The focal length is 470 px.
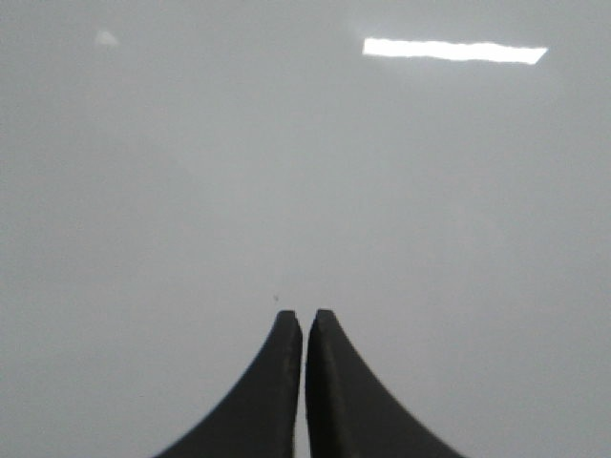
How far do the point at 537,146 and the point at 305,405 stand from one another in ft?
0.772

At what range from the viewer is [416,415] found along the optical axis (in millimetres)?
257

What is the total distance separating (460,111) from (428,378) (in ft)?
0.507

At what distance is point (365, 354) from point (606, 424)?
0.132m

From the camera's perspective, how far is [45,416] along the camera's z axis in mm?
250

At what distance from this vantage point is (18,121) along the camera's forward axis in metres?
0.279

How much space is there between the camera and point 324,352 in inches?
3.59

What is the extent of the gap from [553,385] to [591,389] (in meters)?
0.021

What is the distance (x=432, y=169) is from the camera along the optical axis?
277 millimetres

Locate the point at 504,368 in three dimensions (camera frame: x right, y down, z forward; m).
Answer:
(0.107, 0.086, 0.257)

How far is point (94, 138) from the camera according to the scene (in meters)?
0.279

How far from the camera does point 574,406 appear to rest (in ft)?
0.829

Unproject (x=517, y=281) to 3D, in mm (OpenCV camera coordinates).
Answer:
(119, 40, 267)

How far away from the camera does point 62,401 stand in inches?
9.90

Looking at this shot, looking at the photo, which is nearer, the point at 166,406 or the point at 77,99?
the point at 166,406

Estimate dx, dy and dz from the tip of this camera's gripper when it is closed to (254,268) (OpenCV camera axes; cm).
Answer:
(-2.9, 0.1, 15.4)

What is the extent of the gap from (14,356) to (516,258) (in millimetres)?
281

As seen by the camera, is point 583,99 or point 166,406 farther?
point 583,99

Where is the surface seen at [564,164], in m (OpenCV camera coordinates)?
(0.150, -0.026, 0.276)

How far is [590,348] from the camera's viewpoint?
0.853ft

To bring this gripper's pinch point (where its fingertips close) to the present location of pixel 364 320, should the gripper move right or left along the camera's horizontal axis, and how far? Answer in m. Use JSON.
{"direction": "right", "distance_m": 0.033}

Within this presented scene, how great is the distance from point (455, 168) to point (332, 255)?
0.291 feet

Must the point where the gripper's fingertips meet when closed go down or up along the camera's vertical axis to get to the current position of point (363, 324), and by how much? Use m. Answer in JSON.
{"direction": "down", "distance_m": 0.032}

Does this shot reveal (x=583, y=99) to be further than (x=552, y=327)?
Yes

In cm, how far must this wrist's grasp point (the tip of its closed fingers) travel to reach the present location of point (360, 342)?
15.6
